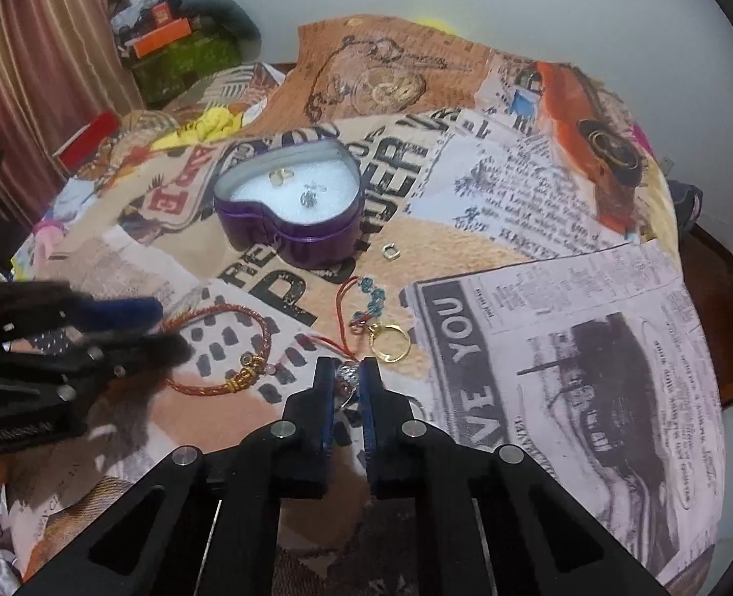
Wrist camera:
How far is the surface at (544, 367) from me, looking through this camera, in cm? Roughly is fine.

14 centimetres or so.

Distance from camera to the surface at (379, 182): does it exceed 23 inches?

No

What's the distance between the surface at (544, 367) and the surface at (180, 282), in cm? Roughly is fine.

About 22 centimetres.

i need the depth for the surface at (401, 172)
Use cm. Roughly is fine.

It's roughly 25 centimetres from the lens.

